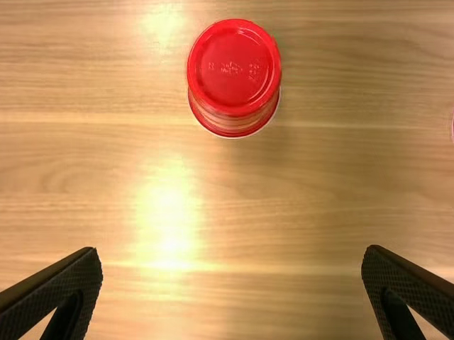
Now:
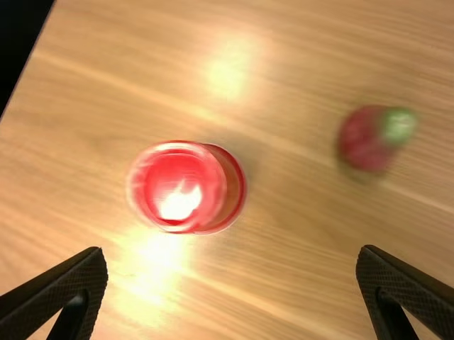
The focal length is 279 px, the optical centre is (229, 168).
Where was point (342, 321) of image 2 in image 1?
[266, 256]
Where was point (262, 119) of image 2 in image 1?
[125, 102]
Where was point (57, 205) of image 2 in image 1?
out of view
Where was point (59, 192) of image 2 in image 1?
out of view
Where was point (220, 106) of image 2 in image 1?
[81, 104]
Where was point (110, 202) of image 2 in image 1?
[25, 231]
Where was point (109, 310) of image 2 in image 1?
hidden
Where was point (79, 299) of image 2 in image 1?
on the gripper
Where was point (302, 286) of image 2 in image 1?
[221, 240]
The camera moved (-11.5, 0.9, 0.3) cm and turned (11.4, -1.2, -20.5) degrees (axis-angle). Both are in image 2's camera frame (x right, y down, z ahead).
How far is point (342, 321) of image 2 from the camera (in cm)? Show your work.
Same point in image 1: (266, 256)
Lens distortion: small
Corrected for the turn = (266, 256) rotated by (-11.4, 1.2, 20.5) degrees = (229, 331)
Parallax in x = 229 - 342 = -113 px
Pixels from centre = 229 - 229 = 0 px
Depth = (focal length * move right - pixels from centre * move ahead) / parallax = (279 * (-11.5) - 0 * 0.3) / (-113) = (-3208.5 - 0) / (-113) = -3208.5 / (-113) = 28.4 cm
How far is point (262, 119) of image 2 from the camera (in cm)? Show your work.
Same point in image 1: (125, 102)
Lens distortion: small
Corrected for the turn = (125, 102) rotated by (-11.4, 1.2, 20.5) degrees = (154, 128)
Parallax in x = 154 - 262 = -108 px
Pixels from centre = 154 - 229 = -75 px
Depth = (focal length * move right - pixels from centre * move ahead) / parallax = (279 * (-11.5) - (-75) * 0.3) / (-108) = (-3208.5 - (-22.5)) / (-108) = -3186 / (-108) = 29.5 cm
